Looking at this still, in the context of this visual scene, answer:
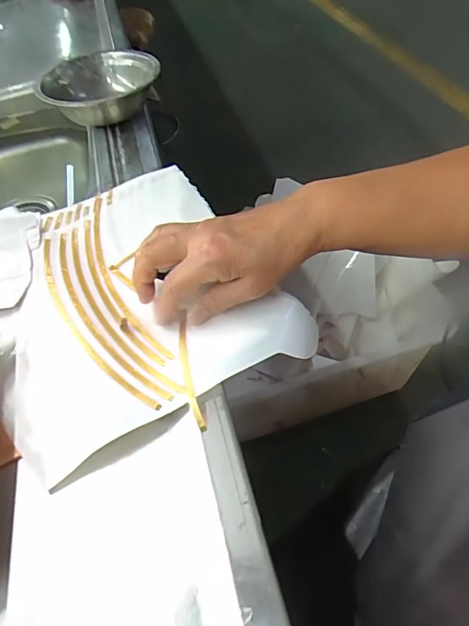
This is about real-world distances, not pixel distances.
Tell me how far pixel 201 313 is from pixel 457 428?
0.20 meters

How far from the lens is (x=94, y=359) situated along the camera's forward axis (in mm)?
334

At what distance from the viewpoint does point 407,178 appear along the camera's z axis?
310 millimetres

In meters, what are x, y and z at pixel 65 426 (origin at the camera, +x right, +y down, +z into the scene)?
(-0.122, 0.083, 0.311)

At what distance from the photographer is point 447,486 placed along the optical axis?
18.9cm

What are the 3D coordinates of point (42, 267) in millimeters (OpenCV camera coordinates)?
(-180, -42, 403)

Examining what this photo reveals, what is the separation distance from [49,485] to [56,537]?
0.108ft

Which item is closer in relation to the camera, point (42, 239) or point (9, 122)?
point (42, 239)

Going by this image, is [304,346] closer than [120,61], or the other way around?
[304,346]

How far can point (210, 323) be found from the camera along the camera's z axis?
34.0cm

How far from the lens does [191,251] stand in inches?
12.18

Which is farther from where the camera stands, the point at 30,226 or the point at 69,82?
the point at 69,82

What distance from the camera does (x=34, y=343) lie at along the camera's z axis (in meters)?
0.35

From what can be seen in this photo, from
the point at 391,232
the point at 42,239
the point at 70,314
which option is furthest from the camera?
the point at 42,239

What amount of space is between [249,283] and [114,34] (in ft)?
2.75

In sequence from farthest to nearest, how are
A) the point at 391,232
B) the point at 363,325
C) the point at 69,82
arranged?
the point at 363,325 → the point at 69,82 → the point at 391,232

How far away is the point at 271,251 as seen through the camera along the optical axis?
0.30 m

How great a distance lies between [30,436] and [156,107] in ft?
6.64

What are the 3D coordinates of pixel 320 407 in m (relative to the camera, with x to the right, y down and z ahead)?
(0.199, 0.219, 0.995)

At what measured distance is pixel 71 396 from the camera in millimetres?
322

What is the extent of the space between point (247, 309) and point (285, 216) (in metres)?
0.08

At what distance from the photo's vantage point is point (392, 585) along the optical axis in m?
0.23

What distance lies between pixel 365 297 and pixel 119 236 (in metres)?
0.62
